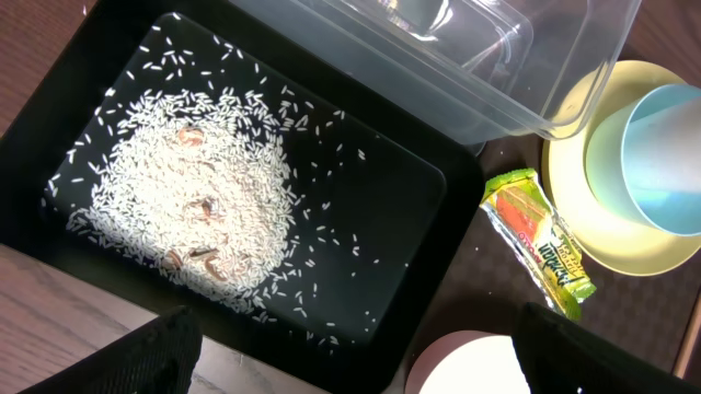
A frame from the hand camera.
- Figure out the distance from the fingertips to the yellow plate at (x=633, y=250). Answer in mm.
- 337 mm.
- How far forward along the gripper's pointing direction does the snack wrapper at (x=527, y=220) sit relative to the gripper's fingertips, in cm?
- 18.6 cm.
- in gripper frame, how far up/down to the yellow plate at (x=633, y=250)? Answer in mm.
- Down: 110 mm.
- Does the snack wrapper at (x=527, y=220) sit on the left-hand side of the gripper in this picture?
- Nope.
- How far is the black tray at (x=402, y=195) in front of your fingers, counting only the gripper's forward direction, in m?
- 0.182 m.
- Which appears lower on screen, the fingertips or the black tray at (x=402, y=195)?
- The fingertips.
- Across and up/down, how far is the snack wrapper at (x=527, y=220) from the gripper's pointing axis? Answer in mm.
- Right: 145 mm; down: 75 mm.
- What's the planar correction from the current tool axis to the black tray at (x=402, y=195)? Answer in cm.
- Right: 3.9 cm; down: 5.0 cm.
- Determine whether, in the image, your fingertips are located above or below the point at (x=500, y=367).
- Above.
